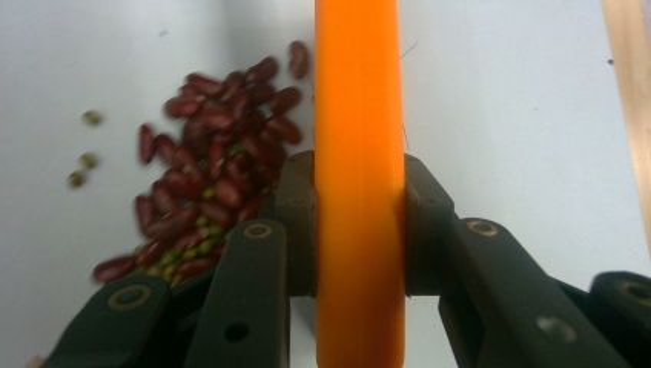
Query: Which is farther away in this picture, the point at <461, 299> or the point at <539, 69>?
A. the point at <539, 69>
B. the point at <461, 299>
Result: A
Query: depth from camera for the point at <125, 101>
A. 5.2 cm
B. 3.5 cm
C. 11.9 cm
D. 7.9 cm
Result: C
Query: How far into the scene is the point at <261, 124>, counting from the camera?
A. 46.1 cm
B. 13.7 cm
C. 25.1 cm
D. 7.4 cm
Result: B
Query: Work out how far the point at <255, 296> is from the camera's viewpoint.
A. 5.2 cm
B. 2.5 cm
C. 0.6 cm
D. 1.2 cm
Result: A
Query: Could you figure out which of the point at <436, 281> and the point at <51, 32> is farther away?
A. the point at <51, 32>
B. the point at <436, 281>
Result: A
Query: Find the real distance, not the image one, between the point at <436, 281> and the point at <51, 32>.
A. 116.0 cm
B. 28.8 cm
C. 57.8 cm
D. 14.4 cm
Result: D
